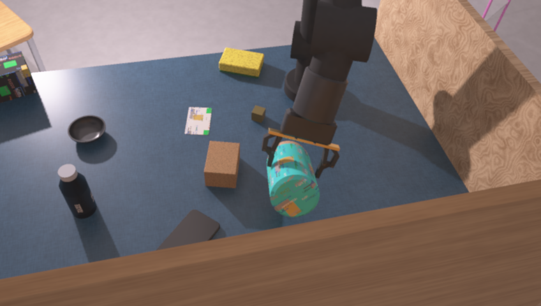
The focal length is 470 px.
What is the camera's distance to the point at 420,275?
58.7cm

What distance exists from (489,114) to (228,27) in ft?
6.80

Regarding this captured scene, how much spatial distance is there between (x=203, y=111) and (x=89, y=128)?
25.9cm

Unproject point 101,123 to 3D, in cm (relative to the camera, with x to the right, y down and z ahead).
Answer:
(-37.9, -6.5, 105.8)

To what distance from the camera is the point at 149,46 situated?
2606mm

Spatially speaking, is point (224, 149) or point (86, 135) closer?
point (224, 149)

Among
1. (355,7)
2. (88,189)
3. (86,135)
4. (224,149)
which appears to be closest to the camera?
(355,7)

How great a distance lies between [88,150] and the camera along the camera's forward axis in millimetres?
1025

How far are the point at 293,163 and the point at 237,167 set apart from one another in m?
0.20

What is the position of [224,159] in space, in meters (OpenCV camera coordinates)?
(-0.094, 0.014, 0.966)

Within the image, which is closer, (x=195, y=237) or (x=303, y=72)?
(x=195, y=237)

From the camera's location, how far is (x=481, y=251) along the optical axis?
1.885 feet

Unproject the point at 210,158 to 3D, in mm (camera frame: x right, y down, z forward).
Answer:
(-123, 11, 966)

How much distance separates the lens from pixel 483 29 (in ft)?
2.91

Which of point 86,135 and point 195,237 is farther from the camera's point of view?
point 86,135

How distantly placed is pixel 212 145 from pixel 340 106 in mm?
352

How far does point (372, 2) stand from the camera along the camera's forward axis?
2.09m

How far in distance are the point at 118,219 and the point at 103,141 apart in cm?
21.2

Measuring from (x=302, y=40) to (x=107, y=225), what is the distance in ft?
1.83

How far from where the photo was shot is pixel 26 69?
1075mm

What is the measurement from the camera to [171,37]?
8.751 ft

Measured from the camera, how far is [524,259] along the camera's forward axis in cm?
63.6

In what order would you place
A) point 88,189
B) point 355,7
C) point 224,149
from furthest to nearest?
1. point 224,149
2. point 88,189
3. point 355,7
